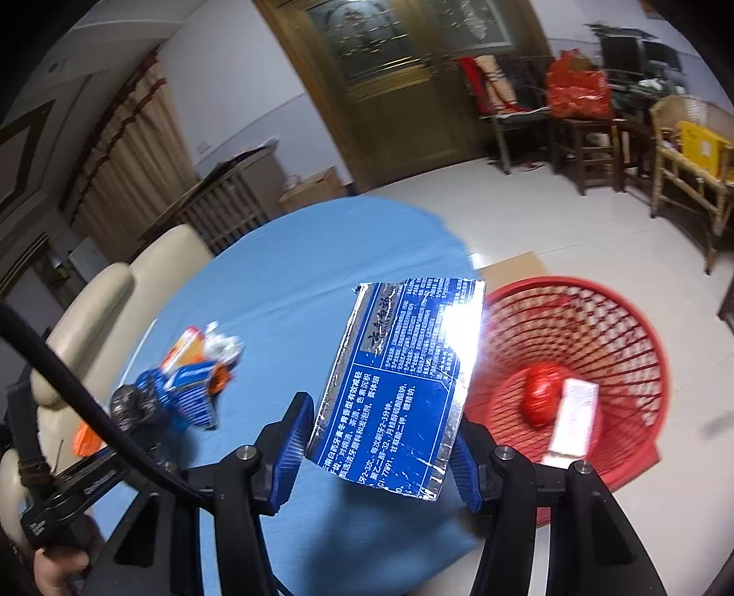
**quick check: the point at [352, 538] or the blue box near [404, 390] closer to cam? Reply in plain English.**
Of the point at [352, 538] and the blue box near [404, 390], nearest the camera position is the blue box near [404, 390].

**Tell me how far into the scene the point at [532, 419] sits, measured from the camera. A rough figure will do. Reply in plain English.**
Relative to the camera, the point at [532, 419] sits at a depth of 0.29 m.

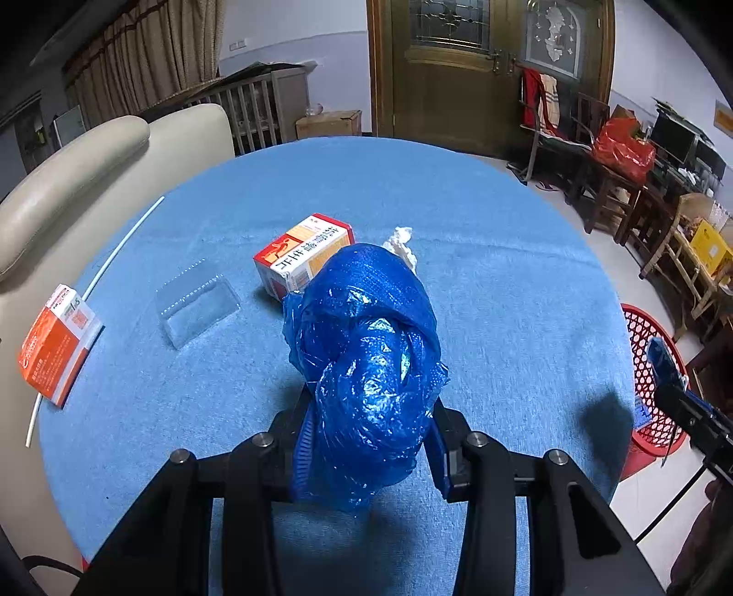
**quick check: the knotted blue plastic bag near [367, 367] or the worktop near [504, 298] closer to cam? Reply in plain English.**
Of the knotted blue plastic bag near [367, 367] and the worktop near [504, 298], nearest the camera position is the knotted blue plastic bag.

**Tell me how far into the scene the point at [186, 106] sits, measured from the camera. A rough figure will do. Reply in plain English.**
Relative to the camera, the point at [186, 106] sits at a depth of 1.36 m.

